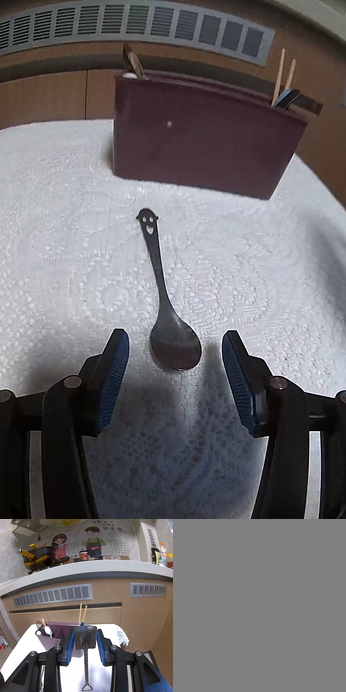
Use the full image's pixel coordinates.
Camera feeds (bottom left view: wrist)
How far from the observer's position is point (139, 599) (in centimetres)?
39.7

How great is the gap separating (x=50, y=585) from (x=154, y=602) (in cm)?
59.6

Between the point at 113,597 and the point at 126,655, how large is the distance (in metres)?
0.367

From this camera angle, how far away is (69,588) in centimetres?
40.7

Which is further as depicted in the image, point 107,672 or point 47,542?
point 47,542

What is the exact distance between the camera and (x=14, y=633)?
1.922 ft

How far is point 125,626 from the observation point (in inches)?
18.57

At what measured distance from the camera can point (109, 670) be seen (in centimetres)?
21.9

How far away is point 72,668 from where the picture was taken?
0.783ft

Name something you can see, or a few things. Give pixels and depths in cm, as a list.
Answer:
- wood-fronted counter (86, 567): 34.0 cm
- yellow-handled pot (37, 556): 48.6 cm
- small shovel-shaped spoon (85, 637): 11.1 cm

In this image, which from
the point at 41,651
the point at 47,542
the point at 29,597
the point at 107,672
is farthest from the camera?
the point at 47,542

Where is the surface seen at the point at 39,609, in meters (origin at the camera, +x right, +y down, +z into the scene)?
(-0.300, 0.025, 0.487)

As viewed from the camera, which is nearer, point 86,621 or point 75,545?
point 86,621

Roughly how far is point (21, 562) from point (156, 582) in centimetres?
126.7

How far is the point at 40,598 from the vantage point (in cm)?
44.2

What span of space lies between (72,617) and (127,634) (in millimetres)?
373

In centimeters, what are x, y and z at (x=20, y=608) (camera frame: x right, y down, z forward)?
(-48.5, 1.3, 48.7)

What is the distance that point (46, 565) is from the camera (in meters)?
0.596
